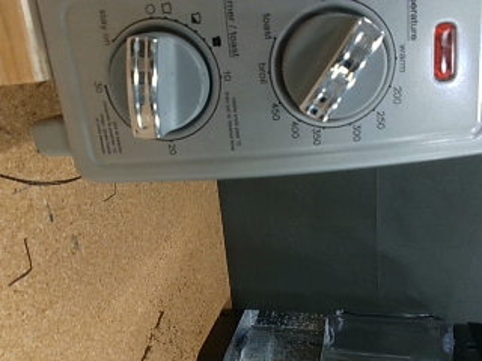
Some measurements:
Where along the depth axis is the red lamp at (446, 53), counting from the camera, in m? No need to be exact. Close to 0.16 meters.
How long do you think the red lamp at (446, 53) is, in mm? Around 19 millimeters long.
